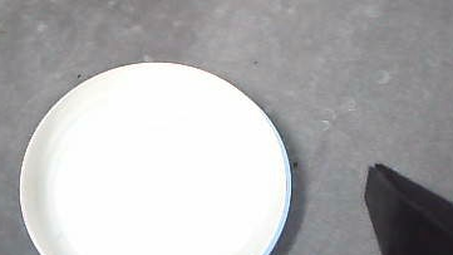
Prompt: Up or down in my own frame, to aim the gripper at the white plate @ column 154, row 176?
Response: Down.

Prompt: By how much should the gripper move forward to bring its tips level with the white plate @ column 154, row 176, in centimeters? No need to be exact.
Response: 28 cm forward.

